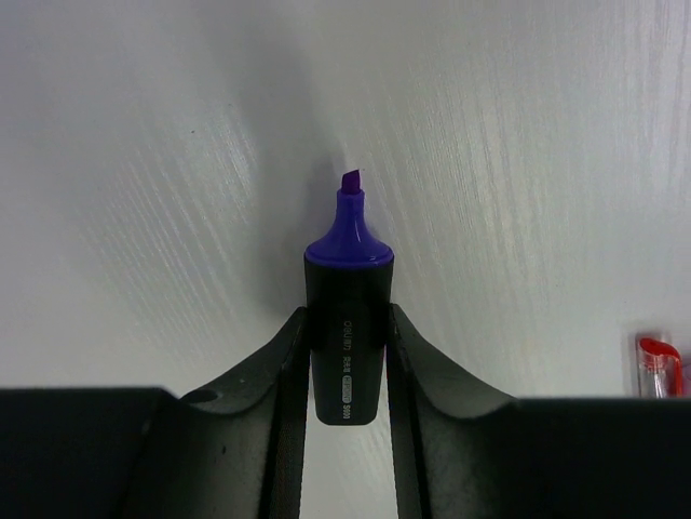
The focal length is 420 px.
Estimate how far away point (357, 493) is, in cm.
20.1
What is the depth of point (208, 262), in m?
0.139
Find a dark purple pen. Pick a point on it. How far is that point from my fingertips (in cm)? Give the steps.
Where the fingertips would meet: pixel (346, 314), depth ~ 14.9 cm
Dark purple pen: pixel (349, 265), depth ~ 12.5 cm
Ahead = object depth - fingertip depth = 12.5 - 14.9 = -2.4 cm
Right of the fingertips ~ 0.1 cm
Down from the fingertips ~ -1.7 cm
Straight-line distance = sqrt(ahead**2 + right**2 + down**2) = sqrt((-2.4)**2 + 0.1**2 + (-1.7)**2) = 2.9 cm
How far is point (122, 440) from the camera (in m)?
0.033
